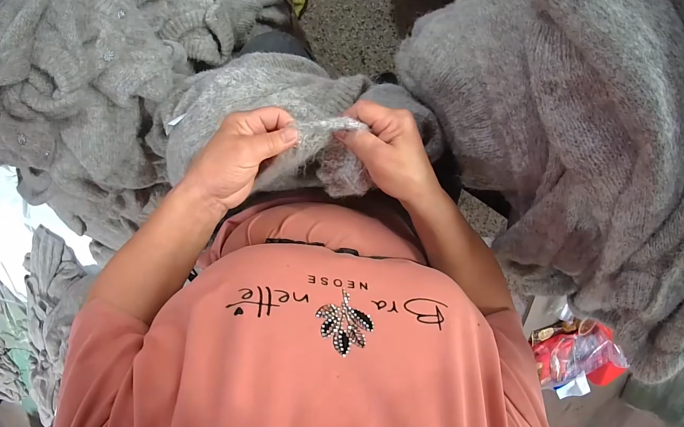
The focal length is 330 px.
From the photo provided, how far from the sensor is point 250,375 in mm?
167

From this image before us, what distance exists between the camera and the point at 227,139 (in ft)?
0.808

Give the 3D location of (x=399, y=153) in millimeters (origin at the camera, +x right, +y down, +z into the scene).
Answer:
(48, -49, 263)

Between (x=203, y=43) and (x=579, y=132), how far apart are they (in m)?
0.520

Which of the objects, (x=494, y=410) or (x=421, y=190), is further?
(x=421, y=190)

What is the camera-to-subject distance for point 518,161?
28.4 cm

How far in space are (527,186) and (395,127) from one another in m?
0.165

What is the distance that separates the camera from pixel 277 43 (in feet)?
1.390

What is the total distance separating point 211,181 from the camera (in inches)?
9.71

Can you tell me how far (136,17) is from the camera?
1.065 ft

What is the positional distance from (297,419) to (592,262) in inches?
13.39

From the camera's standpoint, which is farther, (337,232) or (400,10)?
(400,10)

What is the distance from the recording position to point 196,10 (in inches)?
16.29

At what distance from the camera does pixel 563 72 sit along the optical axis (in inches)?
7.67

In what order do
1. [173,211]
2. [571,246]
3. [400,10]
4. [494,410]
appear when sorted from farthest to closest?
[400,10], [571,246], [173,211], [494,410]

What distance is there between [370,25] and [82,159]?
86.5 centimetres

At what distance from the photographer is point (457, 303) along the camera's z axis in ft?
0.805

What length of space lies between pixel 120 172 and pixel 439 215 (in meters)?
0.503

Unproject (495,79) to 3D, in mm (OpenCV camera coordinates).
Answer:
(146, -123, 264)

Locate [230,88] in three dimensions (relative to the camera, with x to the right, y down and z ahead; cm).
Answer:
(-13.0, -15.1, 35.5)

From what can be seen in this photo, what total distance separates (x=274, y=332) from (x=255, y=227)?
16.5 cm

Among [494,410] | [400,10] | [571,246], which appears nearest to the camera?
[494,410]
